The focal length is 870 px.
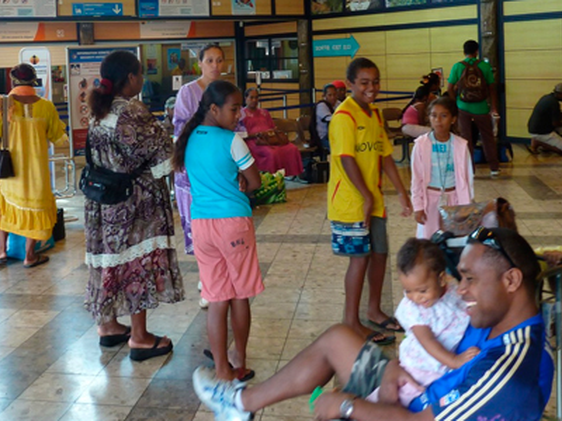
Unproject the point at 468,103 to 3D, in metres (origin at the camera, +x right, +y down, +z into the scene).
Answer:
(2.33, -1.34, 11.01)

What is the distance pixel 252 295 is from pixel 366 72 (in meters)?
1.32

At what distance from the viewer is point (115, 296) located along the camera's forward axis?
449 centimetres

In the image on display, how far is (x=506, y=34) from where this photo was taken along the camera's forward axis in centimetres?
1391

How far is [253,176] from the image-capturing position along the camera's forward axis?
12.6 feet

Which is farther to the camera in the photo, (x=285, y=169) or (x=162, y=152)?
(x=285, y=169)

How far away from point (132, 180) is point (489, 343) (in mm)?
2227

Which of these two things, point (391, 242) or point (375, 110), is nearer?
point (375, 110)

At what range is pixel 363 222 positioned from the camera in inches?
178

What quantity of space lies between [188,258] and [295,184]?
3920 millimetres

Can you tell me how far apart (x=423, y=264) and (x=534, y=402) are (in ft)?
1.96

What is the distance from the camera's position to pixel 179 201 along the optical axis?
16.6 ft

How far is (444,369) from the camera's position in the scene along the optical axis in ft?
9.13

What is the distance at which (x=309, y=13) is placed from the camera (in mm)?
17037

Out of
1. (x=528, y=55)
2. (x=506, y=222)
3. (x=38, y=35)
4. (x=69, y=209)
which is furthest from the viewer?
(x=38, y=35)

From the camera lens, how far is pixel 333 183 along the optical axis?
4593 millimetres

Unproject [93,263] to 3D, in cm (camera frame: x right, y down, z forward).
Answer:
(-97, 27, 446)

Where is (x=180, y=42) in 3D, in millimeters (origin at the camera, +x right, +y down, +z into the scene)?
(-2035, -3402, 17517)

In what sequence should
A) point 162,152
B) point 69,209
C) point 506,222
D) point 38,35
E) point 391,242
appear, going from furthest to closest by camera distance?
point 38,35
point 69,209
point 391,242
point 162,152
point 506,222

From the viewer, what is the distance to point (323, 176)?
10765mm

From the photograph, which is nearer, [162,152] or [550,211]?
[162,152]

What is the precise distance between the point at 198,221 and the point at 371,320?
1.52 meters

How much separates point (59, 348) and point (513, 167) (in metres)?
8.06
